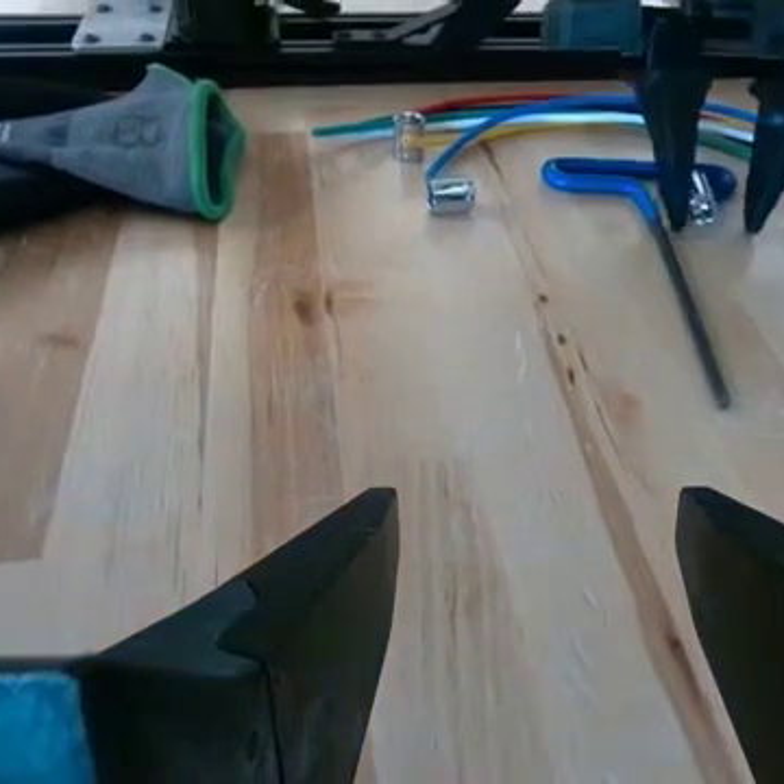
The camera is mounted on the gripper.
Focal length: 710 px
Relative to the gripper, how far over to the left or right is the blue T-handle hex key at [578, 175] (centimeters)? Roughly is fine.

Approximately 4cm to the right.

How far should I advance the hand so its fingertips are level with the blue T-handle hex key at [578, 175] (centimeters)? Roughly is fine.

The blue T-handle hex key at [578, 175] is 29cm ahead.

